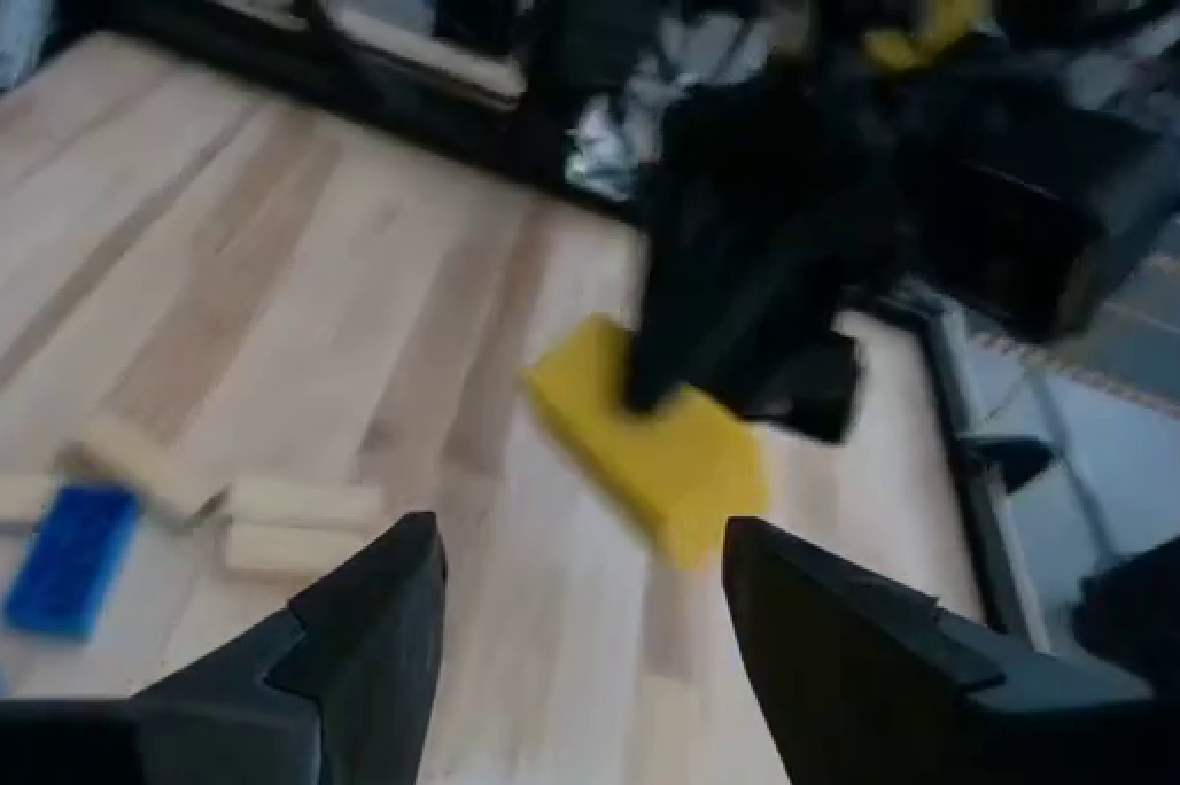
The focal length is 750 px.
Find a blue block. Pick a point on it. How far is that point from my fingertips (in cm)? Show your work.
Where the fingertips would meet: pixel (591, 544), depth ≈ 10.9 cm
Blue block: pixel (67, 572), depth ≈ 31.2 cm
Forward = object depth − fingertip depth = 31.2 − 10.9 = 20.3 cm
Right of the fingertips ≈ -20.1 cm
Down from the fingertips ≈ 4.7 cm
Distance = √(forward² + right² + down²) = √(20.3² + (-20.1)² + 4.7²) = 29.0 cm
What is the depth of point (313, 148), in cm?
56.9
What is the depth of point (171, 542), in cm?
35.4
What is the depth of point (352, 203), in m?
0.54
